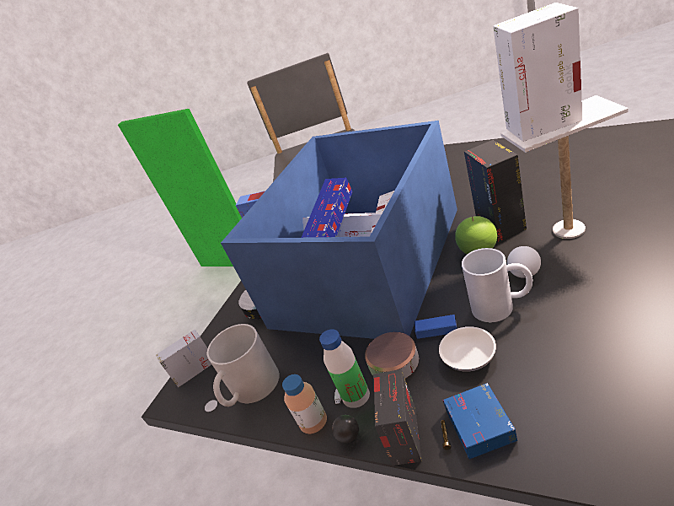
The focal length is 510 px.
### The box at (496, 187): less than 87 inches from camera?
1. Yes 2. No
1

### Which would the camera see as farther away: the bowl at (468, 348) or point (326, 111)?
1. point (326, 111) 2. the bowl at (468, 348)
1

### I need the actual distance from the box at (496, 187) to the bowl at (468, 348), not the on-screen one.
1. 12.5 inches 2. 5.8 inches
1

